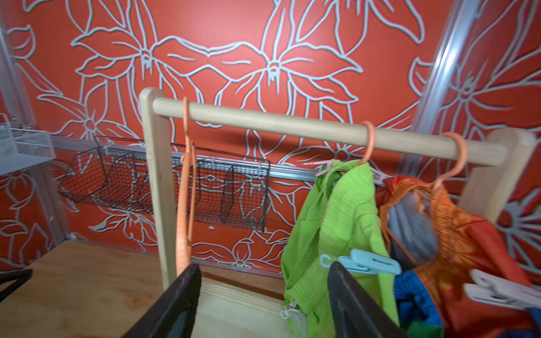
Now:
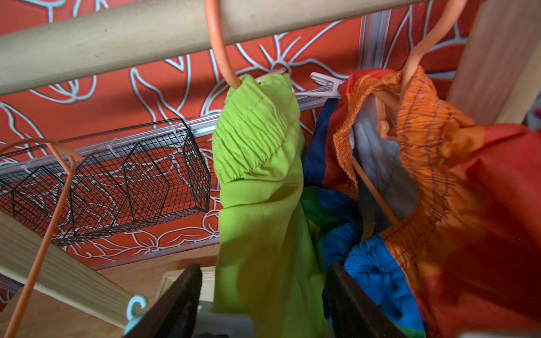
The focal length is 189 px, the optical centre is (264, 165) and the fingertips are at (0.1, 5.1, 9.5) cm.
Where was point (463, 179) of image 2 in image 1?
[463, 236]
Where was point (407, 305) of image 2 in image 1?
[431, 310]
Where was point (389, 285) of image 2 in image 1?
[419, 300]
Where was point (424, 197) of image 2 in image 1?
[442, 246]
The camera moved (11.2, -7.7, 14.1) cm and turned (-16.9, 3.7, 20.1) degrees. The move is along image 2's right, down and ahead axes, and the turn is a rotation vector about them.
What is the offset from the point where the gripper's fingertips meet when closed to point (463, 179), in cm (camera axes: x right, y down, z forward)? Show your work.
In image 1: (463, 236)
Lens distortion: small, but non-square pixels can throw off triangulation
Depth: about 10.7 cm
Right of the camera = (x - centre x) * depth / focal length = (463 - 264) * 10.7 / 189 = 11.3 cm
Down from the camera = (y - centre y) * depth / focal length = (179 - 165) * 10.7 / 189 = 0.8 cm
Offset = (right, down, depth) - fingertips = (11.3, 0.8, 10.7) - (0.1, 5.1, 9.5) = (11.2, -4.3, 1.2) cm
Between the fingers? no
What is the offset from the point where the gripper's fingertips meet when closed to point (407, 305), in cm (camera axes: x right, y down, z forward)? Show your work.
In image 1: (431, 310)
Lens distortion: small
With the camera's turn undone = (431, 310) rotated by (16.9, -3.7, -20.1) degrees = (417, 182)
Parallax in y = 182 - 305 = -123 px
Pixels from centre = 182 - 165 = 17 px
Depth = (focal length * move down - pixels from centre * move ahead) / parallax = (189 * (-7.7) - 17 * 14.1) / (-123) = (-1455.3 - 239.7) / (-123) = -1695 / (-123) = 13.8 cm
Right of the camera: about 10.4 cm
Down from the camera: about 9.6 cm
Offset = (right, down, depth) - fingertips = (10.4, 9.6, 13.8) - (0.1, 5.1, 9.5) = (10.3, 4.5, 4.3) cm
Between the fingers? no
